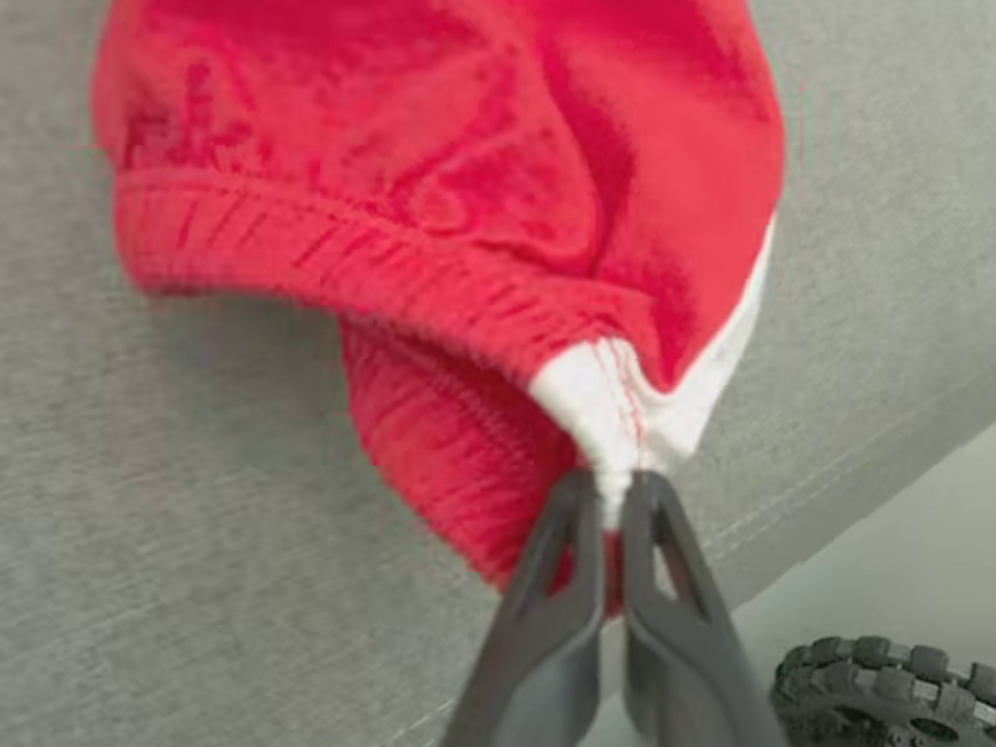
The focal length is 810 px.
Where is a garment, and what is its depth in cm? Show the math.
Location: (456, 129)
Endpoints: (117, 232), (771, 232)
Size in pixels = 771 − 117 = 654 px
True size ≈ 9.8 cm
Depth = focal length × true size ÷ size in pixels = 810 × 9.8 ÷ 654 = 12.1 cm
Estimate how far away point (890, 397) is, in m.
0.279
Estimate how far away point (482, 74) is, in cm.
11.8
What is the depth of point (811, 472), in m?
0.252
